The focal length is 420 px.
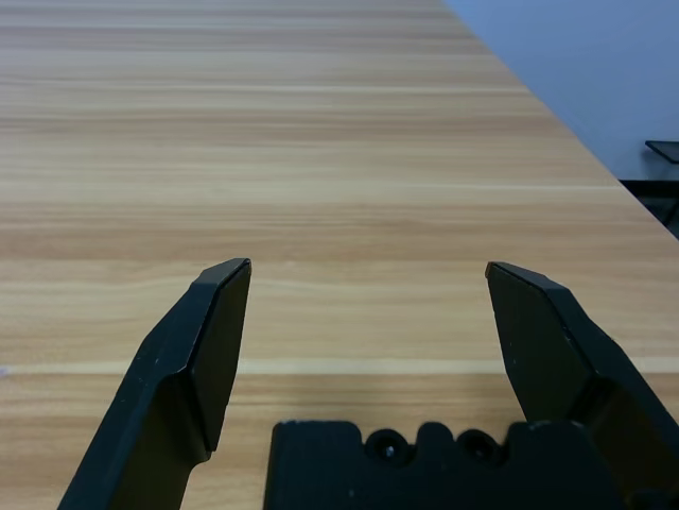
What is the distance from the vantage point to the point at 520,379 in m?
0.11

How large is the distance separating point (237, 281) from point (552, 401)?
82 millimetres

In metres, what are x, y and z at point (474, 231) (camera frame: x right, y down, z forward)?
(0.094, -0.016, 0.279)

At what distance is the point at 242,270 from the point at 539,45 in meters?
0.94

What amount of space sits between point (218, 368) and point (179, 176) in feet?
0.85

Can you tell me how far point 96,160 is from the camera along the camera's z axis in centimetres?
34.9

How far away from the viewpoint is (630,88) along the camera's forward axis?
34.01 inches

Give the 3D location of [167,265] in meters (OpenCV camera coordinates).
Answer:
(-0.098, 0.006, 0.244)

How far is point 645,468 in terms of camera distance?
7.1cm

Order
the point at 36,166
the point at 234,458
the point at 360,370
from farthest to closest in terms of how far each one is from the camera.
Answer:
the point at 36,166
the point at 360,370
the point at 234,458

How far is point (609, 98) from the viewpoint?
87.9cm

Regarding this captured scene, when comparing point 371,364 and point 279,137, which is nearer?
point 371,364

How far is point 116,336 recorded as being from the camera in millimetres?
205

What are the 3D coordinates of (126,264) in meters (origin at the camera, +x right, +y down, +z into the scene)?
(-0.123, 0.005, 0.248)

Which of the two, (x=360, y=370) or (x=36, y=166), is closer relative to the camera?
(x=360, y=370)

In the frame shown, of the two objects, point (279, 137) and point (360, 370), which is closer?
point (360, 370)

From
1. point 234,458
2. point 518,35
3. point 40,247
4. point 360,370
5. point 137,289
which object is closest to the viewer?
point 234,458

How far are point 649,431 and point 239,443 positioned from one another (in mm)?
146

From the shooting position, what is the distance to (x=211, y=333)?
9.3 cm

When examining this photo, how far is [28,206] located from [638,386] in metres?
0.37

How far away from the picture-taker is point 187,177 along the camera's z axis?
12.65 inches

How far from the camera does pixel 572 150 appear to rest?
36.2 centimetres

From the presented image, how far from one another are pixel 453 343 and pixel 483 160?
190 millimetres
